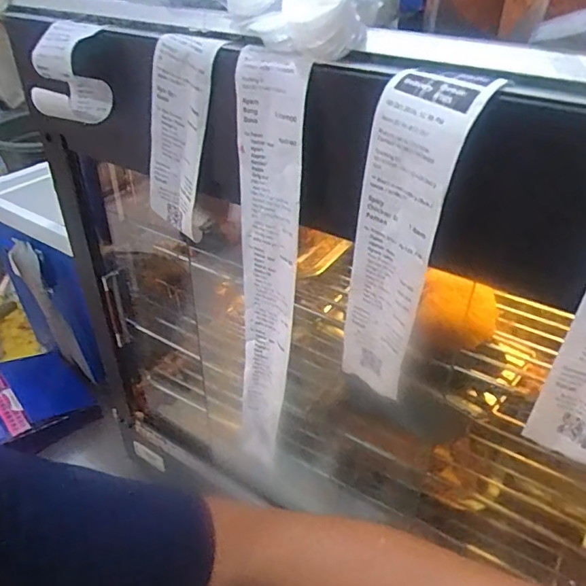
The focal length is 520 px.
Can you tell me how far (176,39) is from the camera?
37.8 cm

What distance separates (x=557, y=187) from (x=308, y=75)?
0.535ft

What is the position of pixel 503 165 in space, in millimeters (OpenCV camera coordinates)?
(117, -71, 286)

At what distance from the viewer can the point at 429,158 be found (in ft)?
0.927

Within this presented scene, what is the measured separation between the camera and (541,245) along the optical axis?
32.5 cm

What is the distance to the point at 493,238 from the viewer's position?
320mm

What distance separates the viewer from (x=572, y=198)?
1.002 ft

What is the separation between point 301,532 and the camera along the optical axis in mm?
300

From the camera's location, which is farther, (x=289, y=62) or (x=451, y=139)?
(x=289, y=62)

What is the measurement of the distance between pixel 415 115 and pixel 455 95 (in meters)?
0.022

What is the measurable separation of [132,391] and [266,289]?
1.362 feet

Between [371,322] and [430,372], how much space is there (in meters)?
0.092

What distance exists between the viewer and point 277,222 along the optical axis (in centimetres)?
37.6

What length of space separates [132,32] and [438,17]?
8.96 inches

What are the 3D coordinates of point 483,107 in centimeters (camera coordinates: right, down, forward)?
(9.7, -9.5, 26.3)

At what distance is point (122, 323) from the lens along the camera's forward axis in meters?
0.630

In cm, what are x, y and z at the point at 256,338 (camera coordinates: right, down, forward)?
(-3.1, 3.9, 43.9)

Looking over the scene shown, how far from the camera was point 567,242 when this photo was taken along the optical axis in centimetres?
32.3

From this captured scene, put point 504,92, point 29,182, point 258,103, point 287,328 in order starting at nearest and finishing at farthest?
point 504,92, point 258,103, point 287,328, point 29,182

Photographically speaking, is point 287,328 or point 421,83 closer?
point 421,83

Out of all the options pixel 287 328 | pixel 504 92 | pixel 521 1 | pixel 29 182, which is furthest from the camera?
pixel 29 182

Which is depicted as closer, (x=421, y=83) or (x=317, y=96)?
(x=421, y=83)

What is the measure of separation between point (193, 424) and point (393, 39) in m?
0.587
